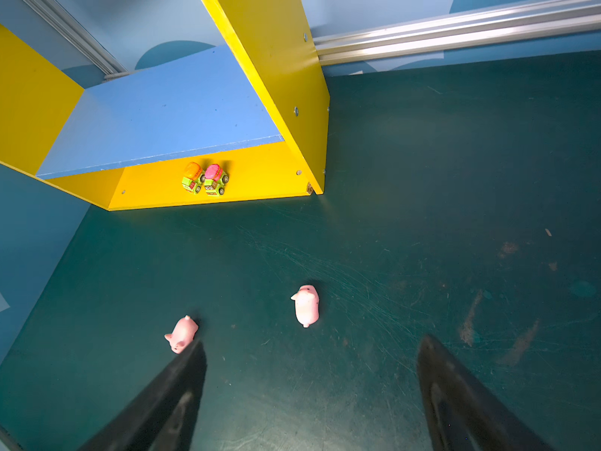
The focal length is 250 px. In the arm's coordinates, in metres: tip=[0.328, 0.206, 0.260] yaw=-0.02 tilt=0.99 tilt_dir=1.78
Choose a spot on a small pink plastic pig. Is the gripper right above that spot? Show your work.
Small pink plastic pig: at (307, 296)
Spot straight below the gripper: (370, 351)
Gap right in the image ≈ -0.070 m
Gap up in the image ≈ 0.060 m
Image right, in the arm's axes = (cos(yaw), sin(yaw)) = (cos(-0.02), sin(-0.02)) = (1.000, -0.020)
Image up, in the arm's axes = (-sin(yaw), cos(yaw)) = (0.020, 1.000)
Move = gap right × image right + gap up × image up = -0.070 × (1.000, -0.020) + 0.060 × (0.020, 1.000) = (-0.069, 0.061) m
Goal = tip + move = (0.328, 0.206) + (-0.069, 0.061) = (0.259, 0.267) m
Distance to move = √((-0.069)² + 0.061²) = 0.092 m
Lined up (within 0.02 m)? 0.092 ≥ 0.02, so no
